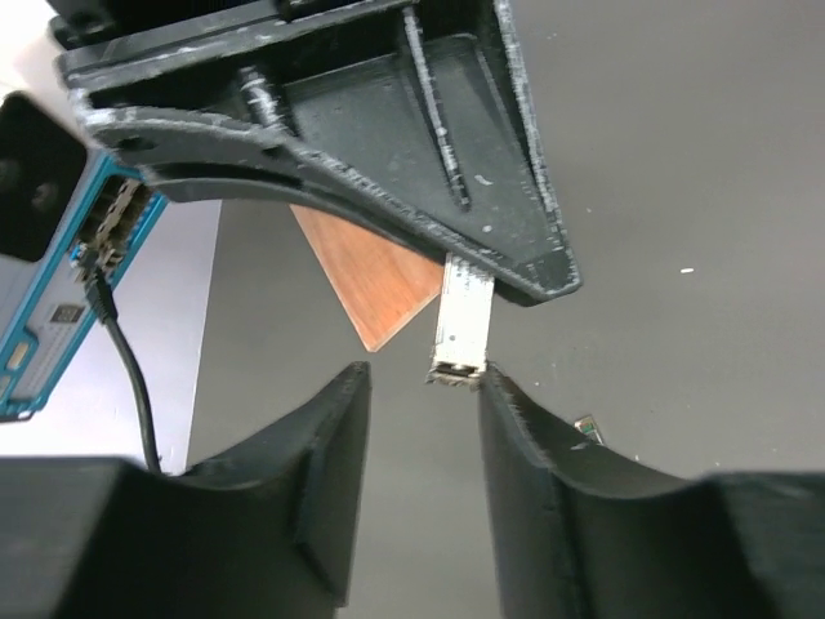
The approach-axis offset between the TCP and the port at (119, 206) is 131 millimeters.
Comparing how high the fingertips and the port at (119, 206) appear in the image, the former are lower.
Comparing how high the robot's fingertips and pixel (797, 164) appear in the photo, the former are lower.
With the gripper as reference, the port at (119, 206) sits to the left.
